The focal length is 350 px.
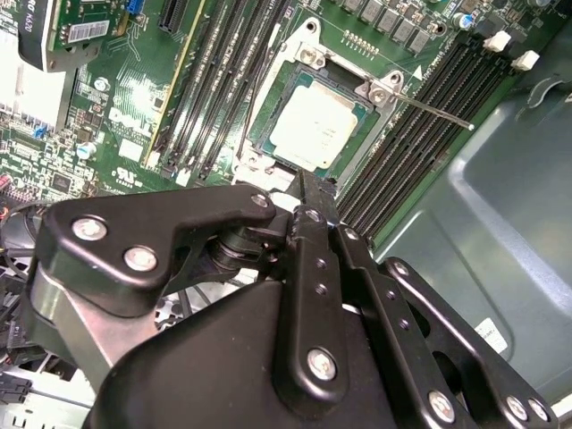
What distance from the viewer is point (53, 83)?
19.6cm

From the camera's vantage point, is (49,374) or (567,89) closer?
(567,89)

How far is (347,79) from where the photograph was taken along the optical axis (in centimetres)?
20.1

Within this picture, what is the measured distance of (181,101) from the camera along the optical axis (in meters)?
0.20

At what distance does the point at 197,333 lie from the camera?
66 millimetres

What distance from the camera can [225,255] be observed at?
0.11 metres

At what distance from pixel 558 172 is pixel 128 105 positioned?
0.23m

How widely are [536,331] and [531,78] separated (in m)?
0.14

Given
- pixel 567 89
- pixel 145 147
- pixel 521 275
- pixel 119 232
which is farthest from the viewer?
pixel 145 147

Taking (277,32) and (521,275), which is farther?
(277,32)

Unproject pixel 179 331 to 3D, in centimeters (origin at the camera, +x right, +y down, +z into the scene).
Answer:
(-2.0, 2.2, 6.6)

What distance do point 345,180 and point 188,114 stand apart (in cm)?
10.7

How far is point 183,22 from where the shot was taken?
187 millimetres

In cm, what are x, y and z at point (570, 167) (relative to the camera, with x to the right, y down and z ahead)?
(12.8, -2.0, 15.7)

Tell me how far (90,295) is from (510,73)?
0.22 meters

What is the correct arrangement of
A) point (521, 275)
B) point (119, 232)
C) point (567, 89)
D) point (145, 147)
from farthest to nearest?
point (145, 147) → point (567, 89) → point (521, 275) → point (119, 232)

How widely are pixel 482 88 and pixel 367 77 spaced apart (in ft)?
0.22

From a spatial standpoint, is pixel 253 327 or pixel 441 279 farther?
pixel 441 279

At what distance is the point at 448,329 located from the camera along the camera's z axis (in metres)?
0.10

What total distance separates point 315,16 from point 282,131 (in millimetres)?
64

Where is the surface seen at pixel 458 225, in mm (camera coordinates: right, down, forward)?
(99, 7, 202)

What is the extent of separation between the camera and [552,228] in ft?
0.50

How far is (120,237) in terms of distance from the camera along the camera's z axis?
7.1 cm
